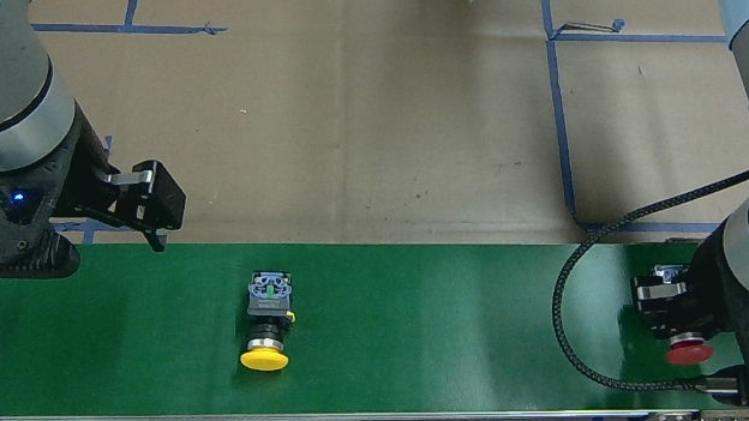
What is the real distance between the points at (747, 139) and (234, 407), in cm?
61.1
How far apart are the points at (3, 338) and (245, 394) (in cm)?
21.5
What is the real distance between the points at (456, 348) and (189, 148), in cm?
36.2
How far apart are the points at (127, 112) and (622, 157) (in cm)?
54.1
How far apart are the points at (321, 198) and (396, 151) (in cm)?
9.6
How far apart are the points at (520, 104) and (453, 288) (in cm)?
25.8
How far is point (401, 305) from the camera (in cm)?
74.9
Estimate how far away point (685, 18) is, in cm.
100.8
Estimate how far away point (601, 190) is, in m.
0.891
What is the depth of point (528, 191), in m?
0.884
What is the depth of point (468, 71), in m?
0.956
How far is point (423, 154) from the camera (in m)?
0.898
